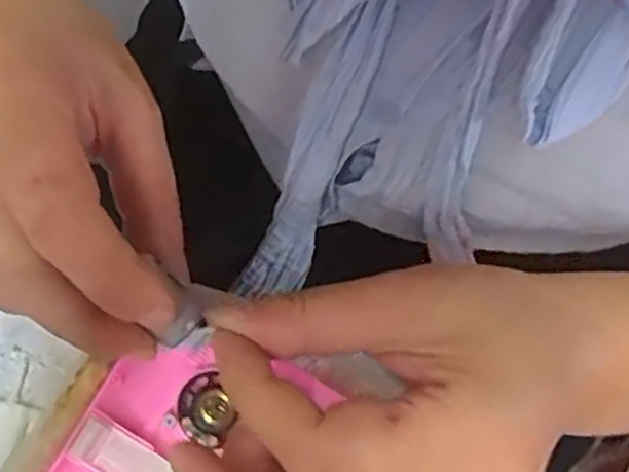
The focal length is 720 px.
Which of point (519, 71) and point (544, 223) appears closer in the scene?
point (519, 71)

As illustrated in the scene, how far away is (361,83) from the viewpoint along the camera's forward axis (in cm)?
26.2

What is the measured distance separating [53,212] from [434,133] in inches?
5.86

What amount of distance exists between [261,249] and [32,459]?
0.171m

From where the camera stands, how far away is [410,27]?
24.9cm

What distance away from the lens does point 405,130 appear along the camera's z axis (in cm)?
27.5

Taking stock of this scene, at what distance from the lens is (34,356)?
0.297m

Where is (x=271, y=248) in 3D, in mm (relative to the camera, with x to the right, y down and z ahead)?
(-24, 7, 377)

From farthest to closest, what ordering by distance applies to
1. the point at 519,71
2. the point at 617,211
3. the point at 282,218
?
the point at 282,218, the point at 617,211, the point at 519,71

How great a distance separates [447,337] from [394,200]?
0.115 metres

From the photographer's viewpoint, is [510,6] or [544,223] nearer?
[510,6]

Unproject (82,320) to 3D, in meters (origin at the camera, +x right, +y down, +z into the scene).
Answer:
(-0.063, 0.023, 0.189)

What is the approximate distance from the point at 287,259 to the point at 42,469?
0.176 m

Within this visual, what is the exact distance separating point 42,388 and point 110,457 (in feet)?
0.195

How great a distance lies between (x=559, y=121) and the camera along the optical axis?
241 millimetres

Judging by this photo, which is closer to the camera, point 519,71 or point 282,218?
point 519,71

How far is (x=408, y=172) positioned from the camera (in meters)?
0.291

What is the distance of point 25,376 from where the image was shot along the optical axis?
0.292 m

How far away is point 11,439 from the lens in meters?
0.279

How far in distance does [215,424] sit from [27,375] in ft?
0.295

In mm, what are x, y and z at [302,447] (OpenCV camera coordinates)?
(-4, 53, 184)

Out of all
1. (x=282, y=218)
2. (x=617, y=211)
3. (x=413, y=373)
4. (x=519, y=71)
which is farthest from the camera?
(x=282, y=218)

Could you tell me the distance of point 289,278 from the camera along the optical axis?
40.1 centimetres
